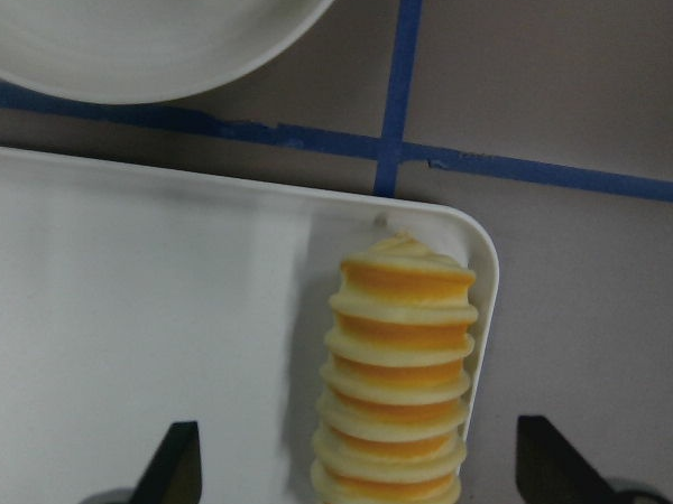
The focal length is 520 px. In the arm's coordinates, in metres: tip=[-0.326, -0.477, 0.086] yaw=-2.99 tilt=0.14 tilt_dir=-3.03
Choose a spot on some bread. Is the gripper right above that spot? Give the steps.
Bread: at (398, 390)
Where the gripper would land: (324, 363)
Error right in the image ~ 0.026 m
Error up in the image ~ -0.006 m
Image right, in the arm's axes = (cos(yaw), sin(yaw)) = (cos(-2.99), sin(-2.99)) = (-0.989, -0.151)
Image up, in the arm's axes = (-sin(yaw), cos(yaw)) = (0.151, -0.989)
Move = error right * image right + error up * image up = 0.026 * (-0.989, -0.151) + (-0.006) * (0.151, -0.989) = (-0.027, 0.002) m
Goal = tip + move = (-0.326, -0.477) + (-0.027, 0.002) = (-0.353, -0.475) m
Distance to move = sqrt((-0.027)**2 + 0.002**2) = 0.027 m
Lined up (within 0.02 m)? 0.027 >= 0.02, so no
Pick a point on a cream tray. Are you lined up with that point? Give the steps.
Cream tray: at (125, 311)
Where the gripper would land: (324, 363)
Error right in the image ~ -0.085 m
Error up in the image ~ 0.021 m
Image right, in the arm's axes = (cos(yaw), sin(yaw)) = (cos(-2.99), sin(-2.99)) = (-0.989, -0.151)
Image up, in the arm's axes = (-sin(yaw), cos(yaw)) = (0.151, -0.989)
Move = error right * image right + error up * image up = -0.085 * (-0.989, -0.151) + 0.021 * (0.151, -0.989) = (0.087, -0.008) m
Goal = tip + move = (-0.326, -0.477) + (0.087, -0.008) = (-0.239, -0.485) m
Distance to move = sqrt(0.087**2 + (-0.008)**2) = 0.087 m
Lined up (within 0.02 m)? 0.087 >= 0.02, so no
